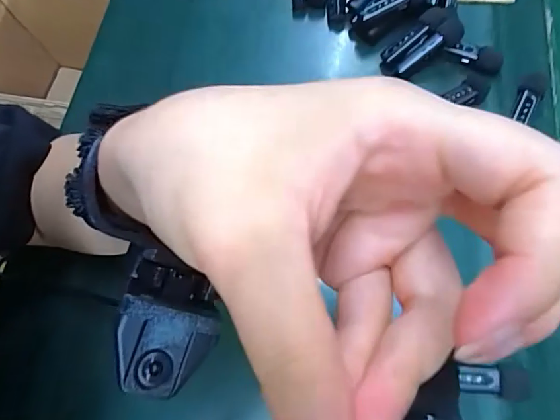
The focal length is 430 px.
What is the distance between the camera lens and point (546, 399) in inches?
11.07

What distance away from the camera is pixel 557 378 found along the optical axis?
285mm

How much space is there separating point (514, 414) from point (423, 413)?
0.23 metres

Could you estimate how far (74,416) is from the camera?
32.5 centimetres

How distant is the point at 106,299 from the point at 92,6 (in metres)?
0.60

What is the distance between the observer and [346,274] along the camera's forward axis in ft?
0.38

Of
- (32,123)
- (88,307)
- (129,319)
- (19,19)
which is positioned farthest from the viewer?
(19,19)

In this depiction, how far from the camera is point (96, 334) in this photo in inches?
13.17

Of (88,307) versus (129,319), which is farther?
(88,307)

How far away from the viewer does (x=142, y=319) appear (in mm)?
141

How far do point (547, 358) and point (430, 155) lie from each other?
276mm

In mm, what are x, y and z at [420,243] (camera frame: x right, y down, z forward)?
(37, 8, 111)

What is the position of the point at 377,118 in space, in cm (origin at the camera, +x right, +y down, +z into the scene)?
(2.1, -2.0, 8.8)

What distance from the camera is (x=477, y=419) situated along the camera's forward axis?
0.28 meters

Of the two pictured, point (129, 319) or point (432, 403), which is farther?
point (129, 319)

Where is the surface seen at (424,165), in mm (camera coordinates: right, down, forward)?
(30, -10, 85)

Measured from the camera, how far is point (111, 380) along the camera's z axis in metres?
0.33

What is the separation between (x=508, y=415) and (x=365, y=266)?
23.9cm

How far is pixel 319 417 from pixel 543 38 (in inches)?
15.85

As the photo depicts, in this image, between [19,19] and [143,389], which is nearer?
[143,389]

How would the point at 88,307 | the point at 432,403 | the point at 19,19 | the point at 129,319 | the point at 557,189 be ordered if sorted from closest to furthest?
the point at 557,189
the point at 432,403
the point at 129,319
the point at 88,307
the point at 19,19

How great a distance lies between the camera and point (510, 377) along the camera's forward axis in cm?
27.7

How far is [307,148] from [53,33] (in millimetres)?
892
